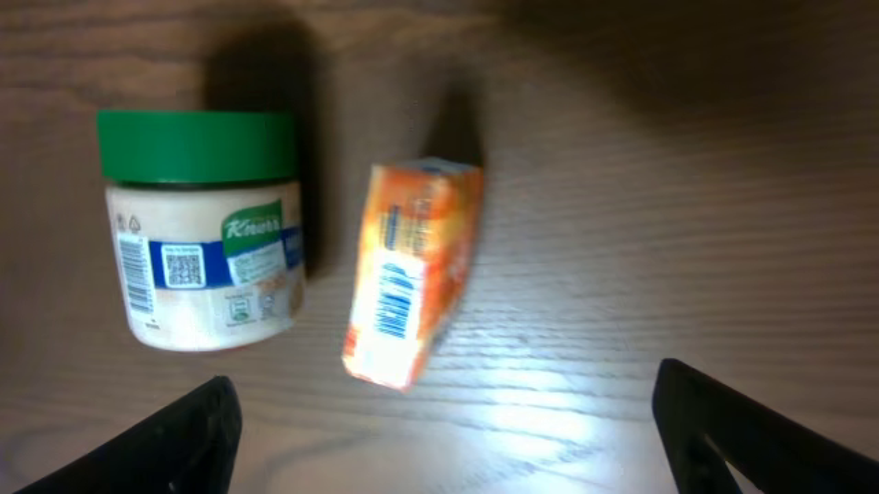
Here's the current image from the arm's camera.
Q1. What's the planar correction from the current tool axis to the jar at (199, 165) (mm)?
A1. Left: 75 millimeters, up: 36 millimeters.

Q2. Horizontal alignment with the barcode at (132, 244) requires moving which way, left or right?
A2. Left.

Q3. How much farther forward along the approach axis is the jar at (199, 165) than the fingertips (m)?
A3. 0.065 meters.

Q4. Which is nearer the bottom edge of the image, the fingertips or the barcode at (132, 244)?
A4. The fingertips.

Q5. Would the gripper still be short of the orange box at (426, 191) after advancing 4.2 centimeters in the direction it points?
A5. Yes.

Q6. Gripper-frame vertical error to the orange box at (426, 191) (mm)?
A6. Up: 31 millimeters.

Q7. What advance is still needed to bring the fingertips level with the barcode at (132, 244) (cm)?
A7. 5.9 centimeters.

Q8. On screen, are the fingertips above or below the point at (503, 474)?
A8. Above.

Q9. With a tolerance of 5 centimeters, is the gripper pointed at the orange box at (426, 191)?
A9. Yes.

